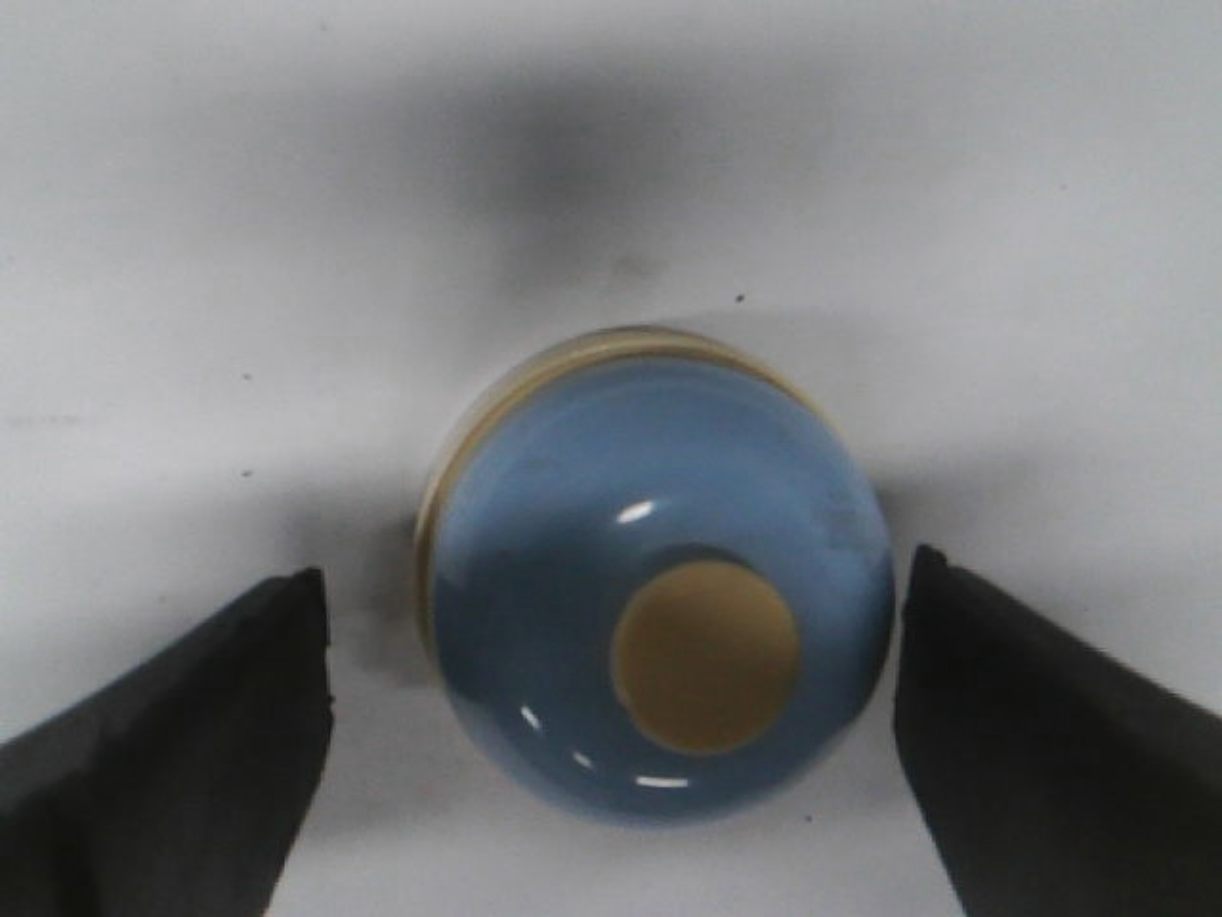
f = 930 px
Find the depth of the bell. Answer: 3.8 inches
Edge to edge, how wide is the bell? Answer: 2.2 inches
